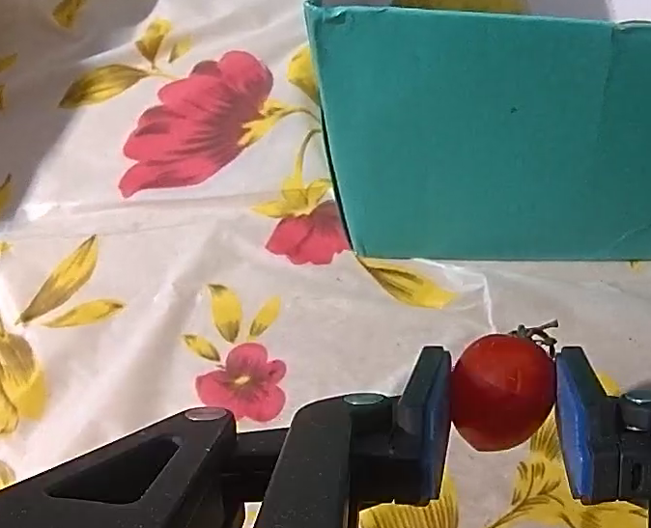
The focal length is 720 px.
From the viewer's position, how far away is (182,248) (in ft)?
0.91

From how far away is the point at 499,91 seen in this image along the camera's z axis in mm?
183

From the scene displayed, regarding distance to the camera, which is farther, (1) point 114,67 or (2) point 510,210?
(1) point 114,67

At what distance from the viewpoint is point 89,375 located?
254 mm

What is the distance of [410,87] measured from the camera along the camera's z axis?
18.8 centimetres

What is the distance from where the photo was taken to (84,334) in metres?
0.26

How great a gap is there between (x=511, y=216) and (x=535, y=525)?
3.92 inches

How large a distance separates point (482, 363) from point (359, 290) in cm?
12.7

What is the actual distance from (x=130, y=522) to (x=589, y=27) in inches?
5.78

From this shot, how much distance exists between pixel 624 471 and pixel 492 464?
0.12 m

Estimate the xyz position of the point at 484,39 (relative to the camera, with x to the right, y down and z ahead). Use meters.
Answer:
(0.038, -0.055, 0.169)

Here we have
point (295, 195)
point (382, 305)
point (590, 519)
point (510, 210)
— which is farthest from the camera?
point (295, 195)

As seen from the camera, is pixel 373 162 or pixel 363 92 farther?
pixel 373 162

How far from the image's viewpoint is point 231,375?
24.6cm

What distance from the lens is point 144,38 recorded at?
1.168ft

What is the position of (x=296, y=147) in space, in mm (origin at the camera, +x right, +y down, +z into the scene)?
(-13, -48, 296)

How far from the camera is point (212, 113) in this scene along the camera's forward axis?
12.47 inches
